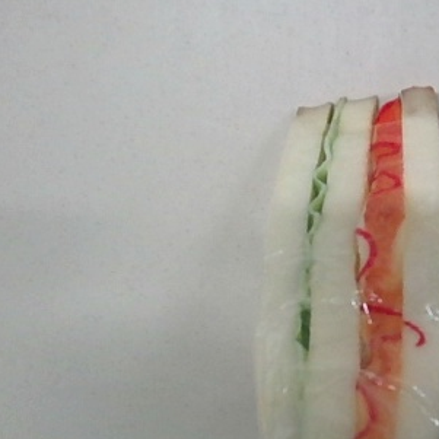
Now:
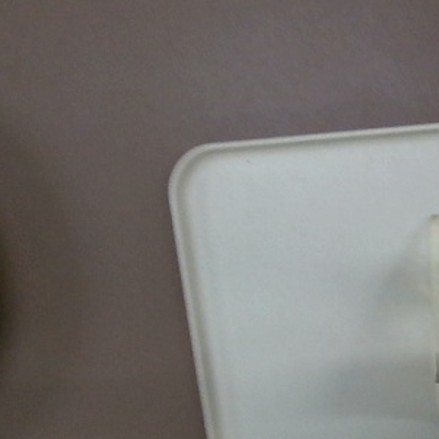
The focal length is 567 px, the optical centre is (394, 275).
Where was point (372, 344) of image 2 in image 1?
[190, 345]
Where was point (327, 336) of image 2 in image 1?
[110, 323]
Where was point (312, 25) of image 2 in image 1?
out of view
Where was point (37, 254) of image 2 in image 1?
out of view
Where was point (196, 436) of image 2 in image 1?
out of view
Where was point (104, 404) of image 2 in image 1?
out of view
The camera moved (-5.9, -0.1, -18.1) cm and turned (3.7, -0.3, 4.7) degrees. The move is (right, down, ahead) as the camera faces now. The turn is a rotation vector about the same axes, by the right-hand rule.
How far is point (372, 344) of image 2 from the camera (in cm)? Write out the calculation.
In image 1: (190, 345)
Lens distortion: small
Corrected for the turn = (190, 345) rotated by (-3.7, 0.3, -4.7) degrees = (199, 399)
Parallax in x = 199 - 372 = -173 px
Pixels from centre = 199 - 394 = -195 px
Depth = (focal length × move right - pixels from centre × move ahead) / parallax = (567 × (-5.9) - (-195) × (-18.1)) / (-173) = (-3345.3 - 3529.5) / (-173) = -6874.8 / (-173) = 39.7 cm
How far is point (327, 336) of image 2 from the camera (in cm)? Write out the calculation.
In image 1: (110, 323)
Lens distortion: small
Corrected for the turn = (110, 323) rotated by (-3.7, 0.3, -4.7) degrees = (118, 383)
Parallax in x = 118 - 327 = -209 px
Pixels from centre = 118 - 394 = -276 px
Depth = (focal length × move right - pixels from centre × move ahead) / parallax = (567 × (-5.9) - (-276) × (-18.1)) / (-209) = (-3345.3 - 4995.6) / (-209) = -8340.9 / (-209) = 39.9 cm
